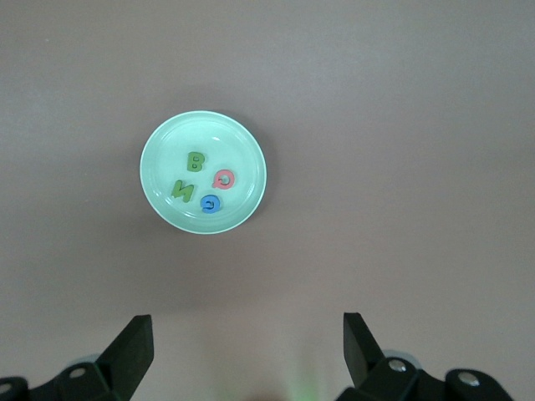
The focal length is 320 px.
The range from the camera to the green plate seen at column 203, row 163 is five hundred twenty-seven millimetres.
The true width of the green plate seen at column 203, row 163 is one hundred ninety-six millimetres.
